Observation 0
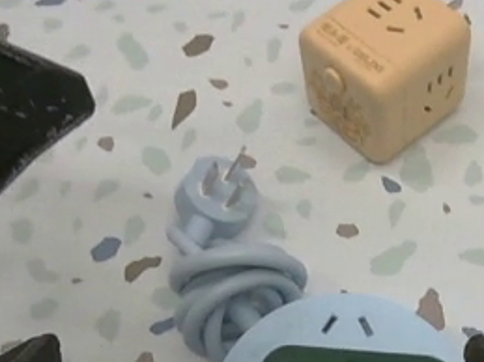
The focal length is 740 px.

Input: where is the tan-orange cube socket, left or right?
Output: right
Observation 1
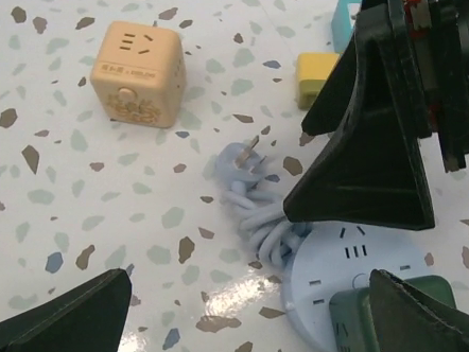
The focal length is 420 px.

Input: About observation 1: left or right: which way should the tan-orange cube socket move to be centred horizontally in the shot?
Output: right
